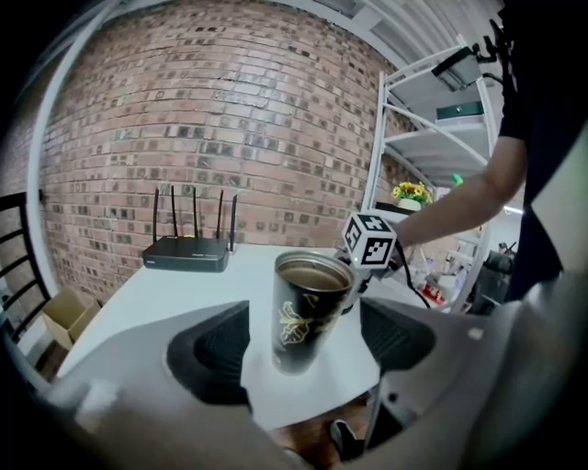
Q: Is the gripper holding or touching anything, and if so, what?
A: The gripper's jaws are on either side of a dark tumbler with a gold design, but it isn't clear whether they are touching it.
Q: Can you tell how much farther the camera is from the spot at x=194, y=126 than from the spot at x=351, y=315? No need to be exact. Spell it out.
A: Twelve centimetres.
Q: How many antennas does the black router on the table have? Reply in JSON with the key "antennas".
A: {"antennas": 5}
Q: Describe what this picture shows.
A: A gripper's jaws are around a dark tumbler with a gold design on a white table, with a black router, a brick wall, white shelves and a person's arm near a cube with black-and-white markers behind it.
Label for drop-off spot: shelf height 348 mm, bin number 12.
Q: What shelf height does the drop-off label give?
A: 348 mm
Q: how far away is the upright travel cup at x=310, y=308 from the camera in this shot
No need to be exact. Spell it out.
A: Eleven centimetres.
